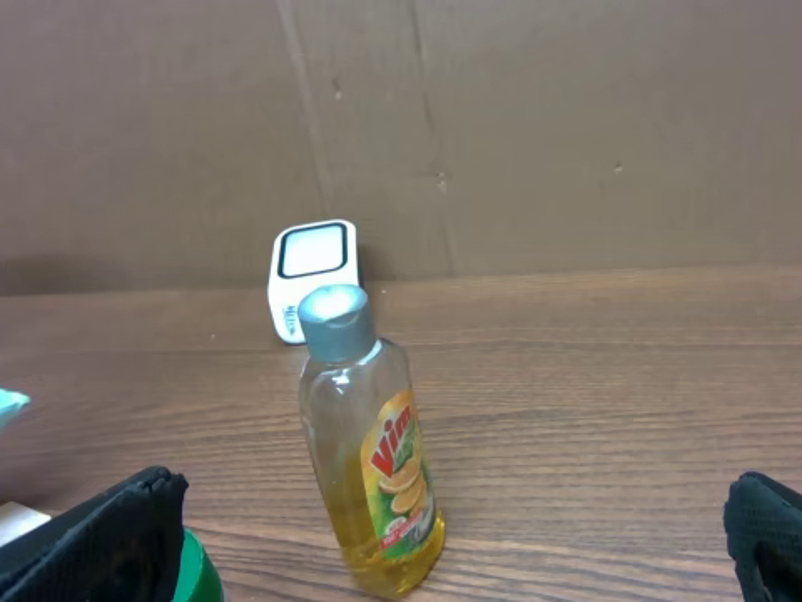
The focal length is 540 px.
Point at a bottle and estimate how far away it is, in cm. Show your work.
Pixel: (356, 392)
Endpoints: (312, 452), (419, 428)
Size in the image = √((419 − 312)² + (452 − 428)²) = 110 px
Actual size ≈ 5.1 cm
Depth = focal length × actual size / size in the image = 540 × 5.1 / 110 = 25.0 cm
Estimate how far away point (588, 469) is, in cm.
34.5
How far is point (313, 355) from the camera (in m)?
0.239
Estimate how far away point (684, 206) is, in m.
0.569
